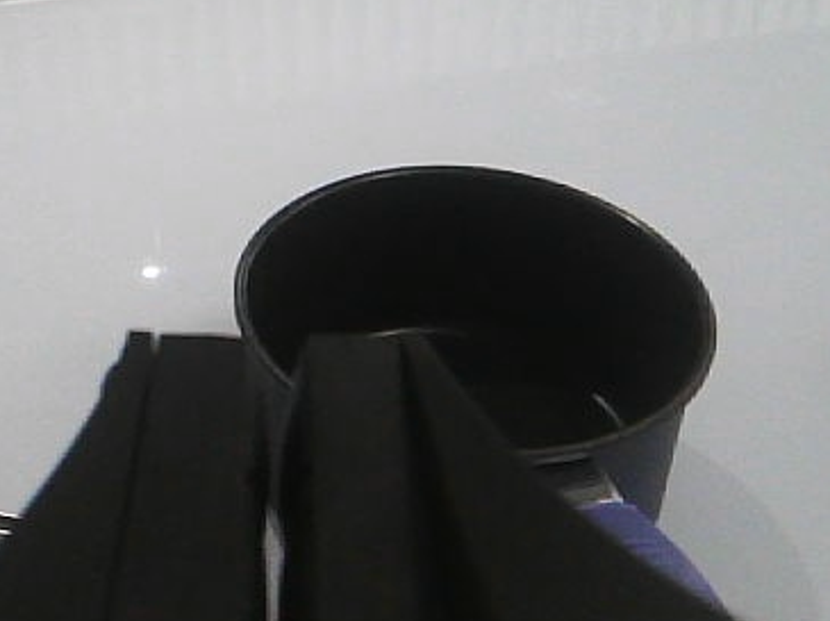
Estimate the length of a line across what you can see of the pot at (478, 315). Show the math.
Actual span ≈ 17.5 cm
Edges: (250, 240), (704, 380)
Span in the image = √((704 − 250)² + (380 − 240)²) = 475 px
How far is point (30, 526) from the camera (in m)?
0.083
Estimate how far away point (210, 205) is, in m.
0.635
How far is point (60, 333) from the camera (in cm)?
53.8
